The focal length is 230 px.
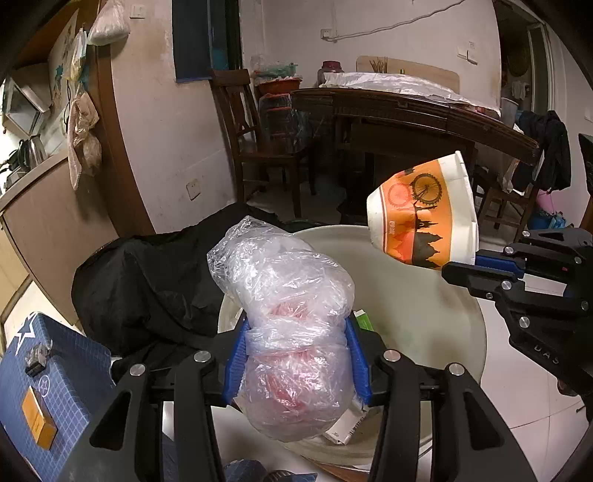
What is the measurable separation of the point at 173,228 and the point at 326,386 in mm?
1095

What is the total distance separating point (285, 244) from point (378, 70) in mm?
1597

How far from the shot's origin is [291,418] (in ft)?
0.227

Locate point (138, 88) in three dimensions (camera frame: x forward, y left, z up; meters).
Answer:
(0.552, 0.621, 0.643)

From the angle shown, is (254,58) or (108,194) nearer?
(108,194)

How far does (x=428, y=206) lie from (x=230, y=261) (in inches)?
5.33

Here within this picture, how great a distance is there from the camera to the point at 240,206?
116.7 centimetres

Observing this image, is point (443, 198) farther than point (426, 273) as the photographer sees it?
No

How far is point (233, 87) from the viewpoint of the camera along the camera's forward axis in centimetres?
107.5

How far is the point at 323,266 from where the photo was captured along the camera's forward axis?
0.380ft

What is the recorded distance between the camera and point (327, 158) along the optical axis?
147.5 centimetres

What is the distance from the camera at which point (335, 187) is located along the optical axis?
1524 millimetres

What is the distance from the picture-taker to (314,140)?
140.8cm

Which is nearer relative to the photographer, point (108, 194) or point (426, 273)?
point (426, 273)

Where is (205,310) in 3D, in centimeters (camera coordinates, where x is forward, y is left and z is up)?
(66.2, 28.6, -18.5)

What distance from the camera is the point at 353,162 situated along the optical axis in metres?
1.388

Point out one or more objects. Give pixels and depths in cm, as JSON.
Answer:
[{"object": "white bucket", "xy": [426, 297], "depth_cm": 24.0}, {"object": "crinkly plastic bag", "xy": [289, 315], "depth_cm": 9.6}]

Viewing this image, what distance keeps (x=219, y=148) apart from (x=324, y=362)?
1.360m
